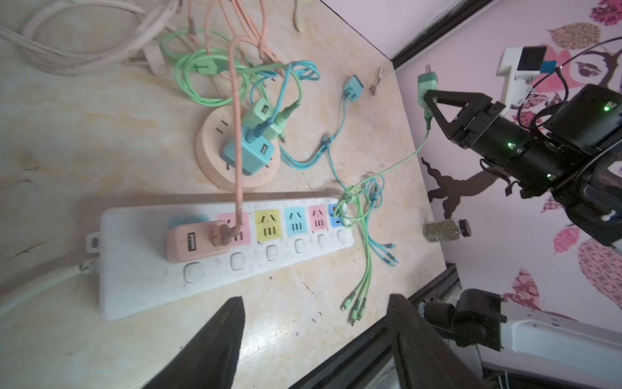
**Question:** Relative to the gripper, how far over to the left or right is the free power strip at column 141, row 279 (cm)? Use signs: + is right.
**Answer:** -14

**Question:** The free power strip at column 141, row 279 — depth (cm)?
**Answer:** 17

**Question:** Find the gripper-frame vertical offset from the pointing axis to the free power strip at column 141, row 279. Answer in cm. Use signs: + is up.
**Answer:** -5

